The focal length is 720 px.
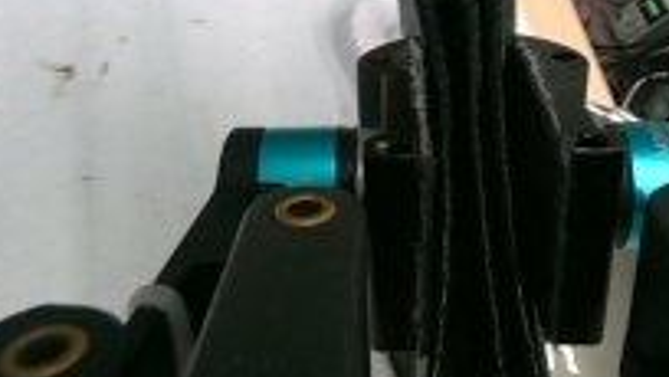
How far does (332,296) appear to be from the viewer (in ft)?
0.209

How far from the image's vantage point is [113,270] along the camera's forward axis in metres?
0.239

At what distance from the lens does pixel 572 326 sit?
0.090 metres

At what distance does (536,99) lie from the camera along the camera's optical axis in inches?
3.62

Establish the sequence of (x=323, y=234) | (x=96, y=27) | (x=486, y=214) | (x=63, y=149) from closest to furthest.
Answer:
(x=323, y=234), (x=486, y=214), (x=63, y=149), (x=96, y=27)

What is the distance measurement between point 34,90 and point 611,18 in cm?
163.0

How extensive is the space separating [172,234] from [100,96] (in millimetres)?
56

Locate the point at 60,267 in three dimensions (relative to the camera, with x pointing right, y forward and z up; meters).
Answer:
(-0.084, 0.232, -0.024)

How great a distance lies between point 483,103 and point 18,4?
8.58 inches

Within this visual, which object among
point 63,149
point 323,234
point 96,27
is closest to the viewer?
point 323,234

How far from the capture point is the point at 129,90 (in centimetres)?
26.6

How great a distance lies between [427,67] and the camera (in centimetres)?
9.6

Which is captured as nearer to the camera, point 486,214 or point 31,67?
point 486,214

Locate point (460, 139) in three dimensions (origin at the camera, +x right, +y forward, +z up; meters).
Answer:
(0.017, 0.094, 0.007)

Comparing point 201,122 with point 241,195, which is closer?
point 241,195

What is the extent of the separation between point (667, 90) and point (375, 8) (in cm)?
135.2

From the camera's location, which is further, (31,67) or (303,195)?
(31,67)

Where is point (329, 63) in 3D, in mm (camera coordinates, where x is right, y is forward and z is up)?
(-2, 315, 55)

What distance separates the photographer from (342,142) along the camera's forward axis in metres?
0.093

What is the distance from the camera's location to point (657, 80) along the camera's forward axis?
4.885 feet

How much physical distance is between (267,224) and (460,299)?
33mm

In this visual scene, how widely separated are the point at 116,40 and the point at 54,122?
42 mm

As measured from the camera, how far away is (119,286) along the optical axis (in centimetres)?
23.7
